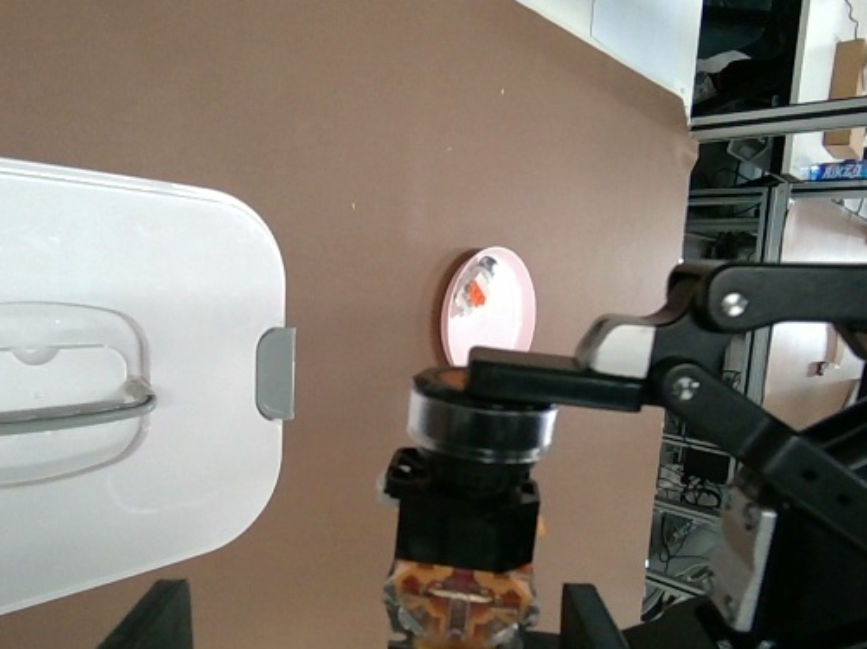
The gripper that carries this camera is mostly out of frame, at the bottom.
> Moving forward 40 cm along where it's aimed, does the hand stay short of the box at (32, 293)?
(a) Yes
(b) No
b
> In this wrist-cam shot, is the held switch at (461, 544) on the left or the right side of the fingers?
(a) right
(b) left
a
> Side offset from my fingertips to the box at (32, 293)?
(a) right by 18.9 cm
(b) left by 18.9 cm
b
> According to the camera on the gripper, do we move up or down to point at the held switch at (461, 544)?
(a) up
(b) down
a
